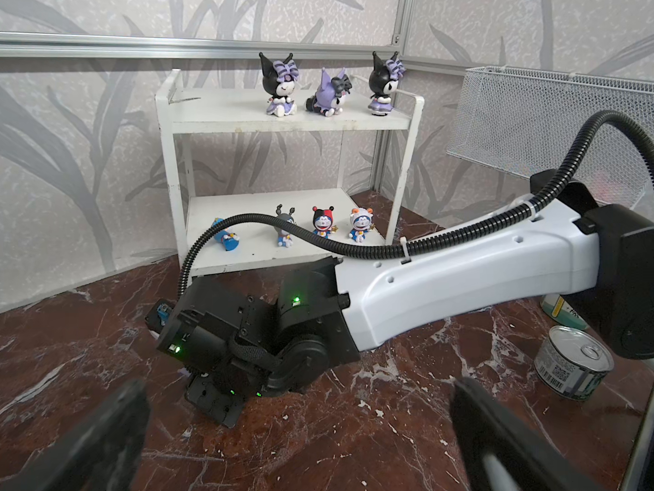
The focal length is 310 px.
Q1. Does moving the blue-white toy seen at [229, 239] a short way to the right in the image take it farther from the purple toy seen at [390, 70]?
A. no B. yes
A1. A.

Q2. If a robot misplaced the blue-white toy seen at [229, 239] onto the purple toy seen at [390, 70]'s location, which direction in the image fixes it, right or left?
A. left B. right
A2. A.

